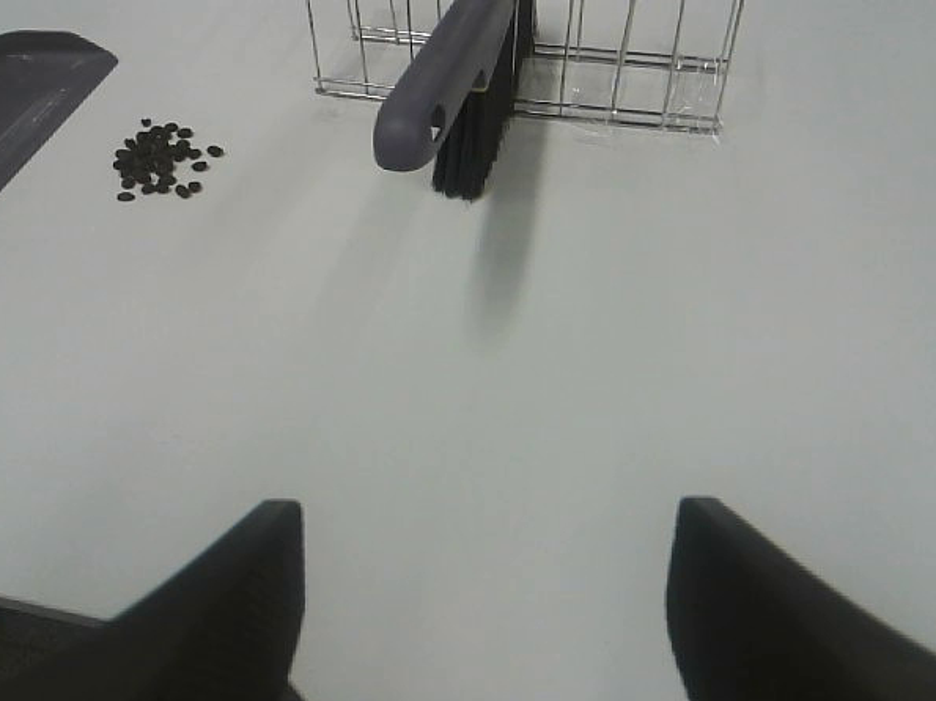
Q: I'm teleoperating. How do I nudge the gripper in its own frame to get to the handle? Reply in plain English.
A: Approximately 0.008 m to the left, 0.065 m up and 0.311 m forward.
